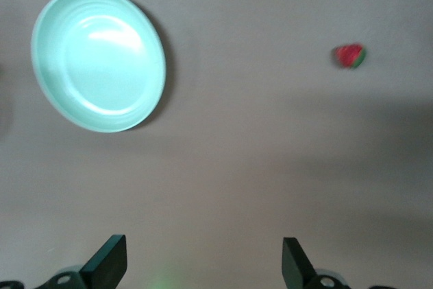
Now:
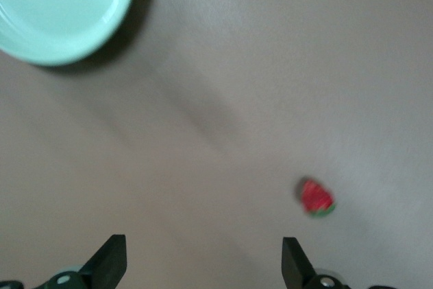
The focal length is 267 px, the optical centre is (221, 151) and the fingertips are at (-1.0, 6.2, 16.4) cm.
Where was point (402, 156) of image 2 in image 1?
out of view
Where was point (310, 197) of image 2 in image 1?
[344, 57]
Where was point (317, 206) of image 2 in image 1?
[352, 59]
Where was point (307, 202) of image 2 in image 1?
[345, 61]
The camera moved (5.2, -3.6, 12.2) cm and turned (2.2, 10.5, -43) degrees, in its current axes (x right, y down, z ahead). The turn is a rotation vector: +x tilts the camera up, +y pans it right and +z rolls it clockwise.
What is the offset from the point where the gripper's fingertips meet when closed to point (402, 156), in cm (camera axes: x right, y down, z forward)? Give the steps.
In image 1: out of view, so can't triangulate
Depth by eye ≈ 26.0 cm
Right of the camera ≈ 17.9 cm
Down from the camera ≈ 0.6 cm
Offset = (right, down, depth) - fingertips = (17.9, 0.6, 26.0) - (-1.0, 6.2, 16.4) = (18.9, -5.6, 9.6) cm
Between the fingers? no
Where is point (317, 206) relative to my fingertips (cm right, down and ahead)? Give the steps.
In image 1: (352, 59)
Lens distortion: small
Without the rotation = (352, 59) rotated by (-2.2, -10.5, 43) degrees = (320, 164)
Disparity in y = 164 - 206 = -42 px
Pixels from centre = 164 - 151 = 13 px
Depth = (focal length * move down - pixels from centre * move ahead) / disparity = (267 * (-3.6) - 13 * 12.2) / (-42) = (-961.2 - 158.6) / (-42) = -1119.8 / (-42) = 26.7 cm
Right of the camera = (x - centre x) * depth / focal length = (317 - 221) * 26.7 / 267 = 9.6 cm
Down from the camera = (y - centre y) * depth / focal length = (206 - 151) * 26.7 / 267 = 5.5 cm
Offset = (right, down, depth) - fingertips = (9.6, 5.5, 26.7) - (-1.0, 6.2, 16.4) = (10.6, -0.7, 10.3) cm
Between the fingers? no
